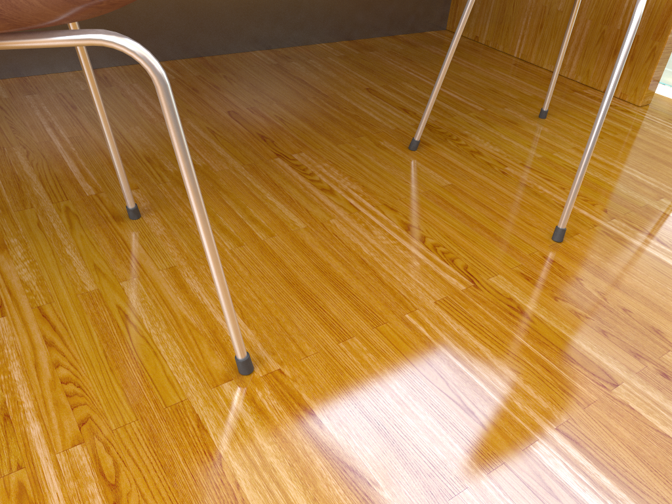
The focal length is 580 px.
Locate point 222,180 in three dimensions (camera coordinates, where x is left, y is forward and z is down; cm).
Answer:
(20, 100, -12)

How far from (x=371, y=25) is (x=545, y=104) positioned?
0.67 meters

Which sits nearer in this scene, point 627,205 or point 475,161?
point 627,205

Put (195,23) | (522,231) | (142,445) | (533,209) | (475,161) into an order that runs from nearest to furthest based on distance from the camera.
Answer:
(142,445), (522,231), (533,209), (475,161), (195,23)

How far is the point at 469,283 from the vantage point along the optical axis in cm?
83

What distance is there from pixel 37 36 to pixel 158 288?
0.39 meters

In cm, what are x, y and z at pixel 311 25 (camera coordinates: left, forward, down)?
(7, 166, -64)

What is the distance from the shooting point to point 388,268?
0.84 metres

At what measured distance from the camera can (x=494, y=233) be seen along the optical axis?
3.09 ft

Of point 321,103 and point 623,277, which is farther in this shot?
point 321,103

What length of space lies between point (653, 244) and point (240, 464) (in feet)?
2.50

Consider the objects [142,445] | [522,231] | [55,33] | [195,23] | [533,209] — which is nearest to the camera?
[55,33]

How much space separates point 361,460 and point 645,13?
53.9 inches

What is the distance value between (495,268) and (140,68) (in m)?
1.01

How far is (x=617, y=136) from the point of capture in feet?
4.34

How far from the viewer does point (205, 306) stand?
74cm

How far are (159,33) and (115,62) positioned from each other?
5.0 inches

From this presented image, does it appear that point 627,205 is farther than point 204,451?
Yes

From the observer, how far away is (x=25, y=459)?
546 mm

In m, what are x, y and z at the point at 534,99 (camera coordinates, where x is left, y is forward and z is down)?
(-0.50, 1.48, -0.39)

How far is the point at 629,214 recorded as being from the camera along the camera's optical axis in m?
1.03

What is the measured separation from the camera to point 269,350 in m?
0.69

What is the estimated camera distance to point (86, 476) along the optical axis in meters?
0.54
